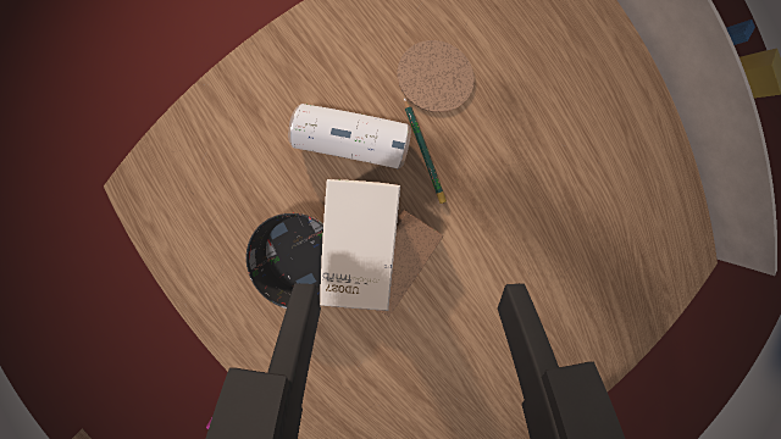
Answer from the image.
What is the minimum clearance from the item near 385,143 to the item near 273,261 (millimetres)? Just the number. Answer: 73
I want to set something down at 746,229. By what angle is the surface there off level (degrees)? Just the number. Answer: 90
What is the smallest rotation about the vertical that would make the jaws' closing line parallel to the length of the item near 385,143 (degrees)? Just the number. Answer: 11
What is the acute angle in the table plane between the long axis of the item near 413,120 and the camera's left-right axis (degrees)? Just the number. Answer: 69
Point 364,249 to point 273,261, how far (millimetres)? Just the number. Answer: 276
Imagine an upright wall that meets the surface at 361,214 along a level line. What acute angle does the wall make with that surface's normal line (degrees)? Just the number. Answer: 0
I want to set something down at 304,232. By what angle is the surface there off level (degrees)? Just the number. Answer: 0
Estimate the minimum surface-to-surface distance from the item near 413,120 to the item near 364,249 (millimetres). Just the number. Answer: 58
